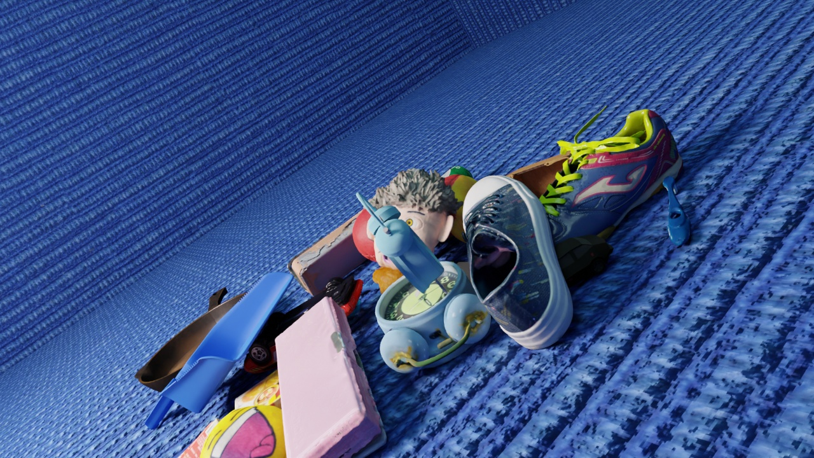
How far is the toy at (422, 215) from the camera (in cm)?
85.8
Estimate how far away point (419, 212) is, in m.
0.71
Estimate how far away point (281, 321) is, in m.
0.75
